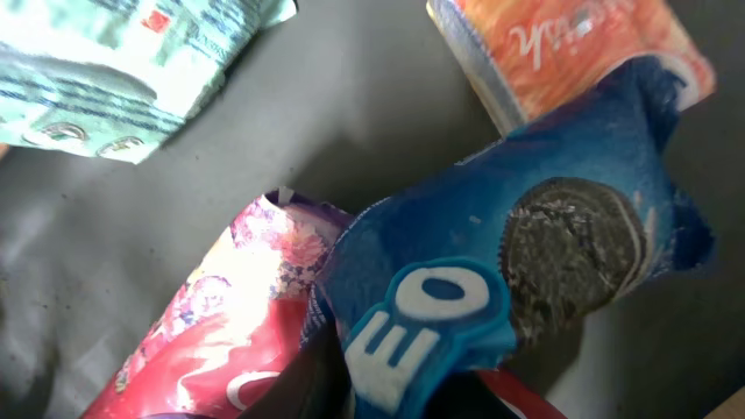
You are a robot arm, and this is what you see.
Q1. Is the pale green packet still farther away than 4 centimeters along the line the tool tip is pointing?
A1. No

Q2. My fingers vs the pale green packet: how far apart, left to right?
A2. Left 6 centimeters

